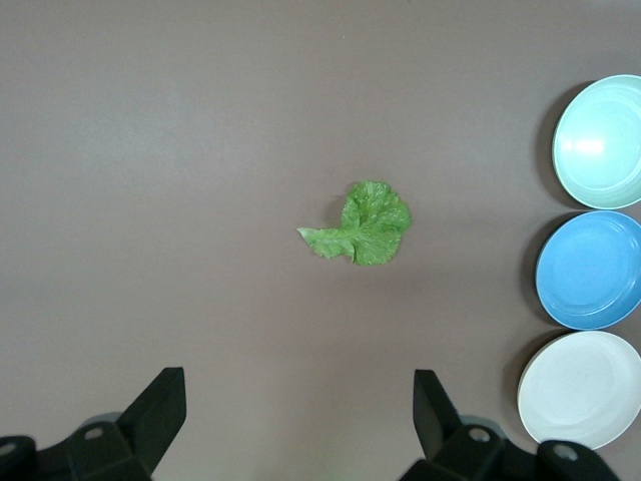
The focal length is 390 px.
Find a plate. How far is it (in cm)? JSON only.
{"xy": [597, 135], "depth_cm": 59.6}
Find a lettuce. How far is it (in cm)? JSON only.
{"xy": [375, 219], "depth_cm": 58.9}
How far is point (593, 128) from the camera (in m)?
0.59
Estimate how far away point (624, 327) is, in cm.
66.5
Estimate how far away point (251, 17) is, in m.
0.54
